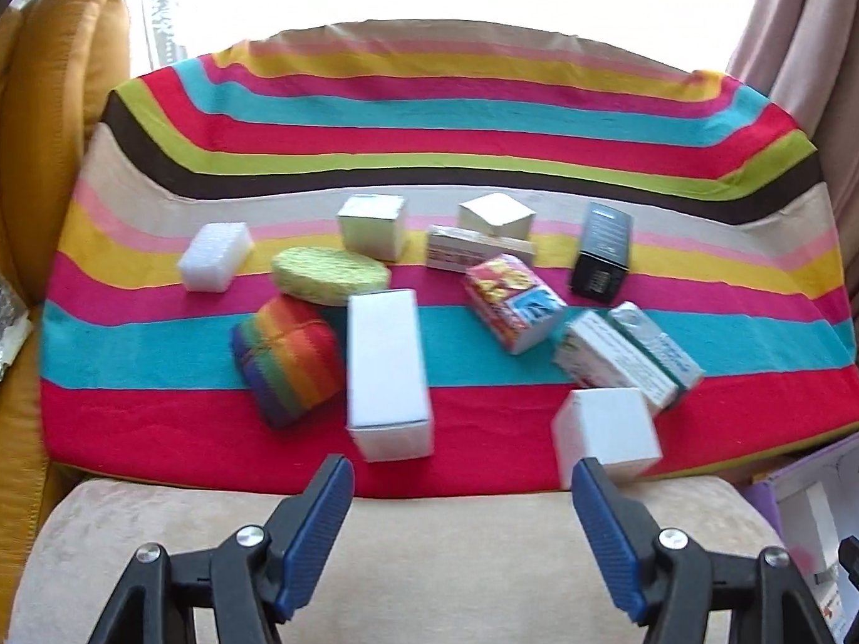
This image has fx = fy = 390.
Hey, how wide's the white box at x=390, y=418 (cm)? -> about 3.7 cm
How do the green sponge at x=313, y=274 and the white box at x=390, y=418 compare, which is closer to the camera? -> the white box
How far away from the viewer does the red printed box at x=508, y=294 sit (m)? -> about 0.233 m
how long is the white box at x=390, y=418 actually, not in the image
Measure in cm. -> about 8.9 cm
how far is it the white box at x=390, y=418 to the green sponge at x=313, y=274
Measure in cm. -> about 10.1 cm
